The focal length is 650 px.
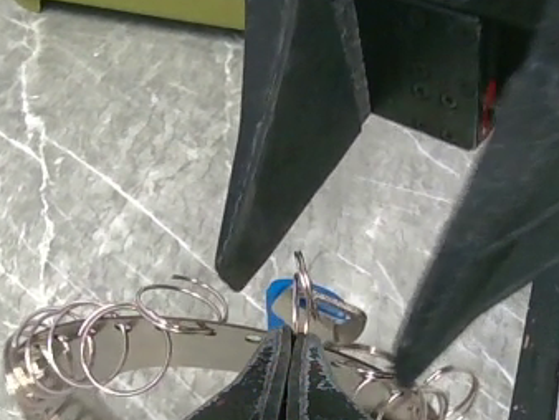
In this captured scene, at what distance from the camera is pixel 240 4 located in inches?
24.09

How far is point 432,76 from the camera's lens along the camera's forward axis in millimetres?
188

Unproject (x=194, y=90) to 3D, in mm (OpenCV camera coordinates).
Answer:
(-77, -108, 608)

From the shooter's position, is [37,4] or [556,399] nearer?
[556,399]

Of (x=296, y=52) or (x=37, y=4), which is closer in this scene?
(x=296, y=52)

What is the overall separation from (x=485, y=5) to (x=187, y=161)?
1.332 feet

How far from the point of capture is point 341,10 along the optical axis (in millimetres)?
178

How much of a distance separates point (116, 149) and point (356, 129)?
15.00 inches

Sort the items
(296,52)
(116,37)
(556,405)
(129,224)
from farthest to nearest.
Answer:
(116,37) → (129,224) → (556,405) → (296,52)

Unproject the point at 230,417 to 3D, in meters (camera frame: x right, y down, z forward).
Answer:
(-0.007, 0.030, 0.091)

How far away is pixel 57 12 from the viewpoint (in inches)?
26.44

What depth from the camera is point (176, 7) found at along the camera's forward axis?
63.0cm

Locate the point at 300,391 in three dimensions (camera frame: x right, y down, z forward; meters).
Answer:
(0.003, 0.029, 0.103)

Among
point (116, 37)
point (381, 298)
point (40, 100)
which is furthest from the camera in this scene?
point (116, 37)

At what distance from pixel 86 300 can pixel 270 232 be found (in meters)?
0.298

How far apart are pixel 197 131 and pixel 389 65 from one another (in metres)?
0.391

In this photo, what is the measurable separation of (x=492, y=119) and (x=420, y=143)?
1.302ft

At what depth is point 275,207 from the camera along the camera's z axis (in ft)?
0.610

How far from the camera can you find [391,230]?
0.509m

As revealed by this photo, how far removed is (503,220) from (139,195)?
1.355ft

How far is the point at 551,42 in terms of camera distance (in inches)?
4.92

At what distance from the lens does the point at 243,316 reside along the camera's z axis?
0.449 meters

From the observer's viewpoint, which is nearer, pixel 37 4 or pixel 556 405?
pixel 556 405
